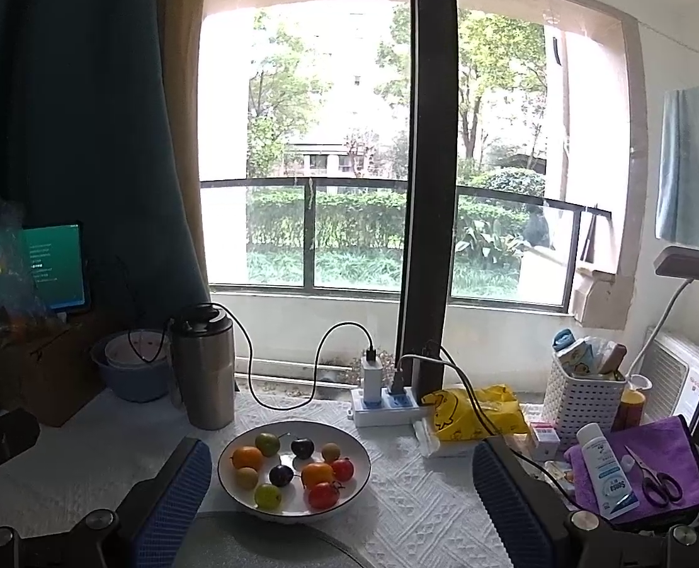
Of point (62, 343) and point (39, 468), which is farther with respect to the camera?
point (62, 343)

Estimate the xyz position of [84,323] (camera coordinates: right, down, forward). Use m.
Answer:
(-0.427, 0.051, 0.517)

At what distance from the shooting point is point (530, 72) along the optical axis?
175.3 centimetres

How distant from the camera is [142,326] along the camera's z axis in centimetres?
65.3

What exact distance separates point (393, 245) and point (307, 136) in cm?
75.4

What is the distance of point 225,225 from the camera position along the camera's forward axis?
2.09 meters

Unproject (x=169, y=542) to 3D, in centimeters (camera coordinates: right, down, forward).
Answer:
(-4.6, 6.5, 7.5)

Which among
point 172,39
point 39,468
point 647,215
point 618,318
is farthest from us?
point 618,318

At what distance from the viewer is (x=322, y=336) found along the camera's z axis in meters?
2.09

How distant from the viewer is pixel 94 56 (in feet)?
1.57

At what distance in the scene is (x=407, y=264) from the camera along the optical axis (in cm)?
62.7

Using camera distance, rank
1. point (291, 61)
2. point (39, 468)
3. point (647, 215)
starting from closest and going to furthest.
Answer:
point (39, 468) → point (291, 61) → point (647, 215)

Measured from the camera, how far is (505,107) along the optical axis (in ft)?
6.00

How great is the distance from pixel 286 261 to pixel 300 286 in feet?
0.53

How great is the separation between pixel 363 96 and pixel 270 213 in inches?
33.56

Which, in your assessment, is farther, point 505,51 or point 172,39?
point 505,51

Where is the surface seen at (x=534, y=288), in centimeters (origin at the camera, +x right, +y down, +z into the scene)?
(107.5, 0.3, 207.4)

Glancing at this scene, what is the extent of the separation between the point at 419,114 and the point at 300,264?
5.260 feet

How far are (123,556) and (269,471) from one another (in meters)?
0.40

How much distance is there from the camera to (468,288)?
83.42 inches

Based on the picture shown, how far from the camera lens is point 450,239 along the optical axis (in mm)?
597

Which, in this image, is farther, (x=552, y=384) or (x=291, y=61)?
(x=291, y=61)

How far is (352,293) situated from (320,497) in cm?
177.8
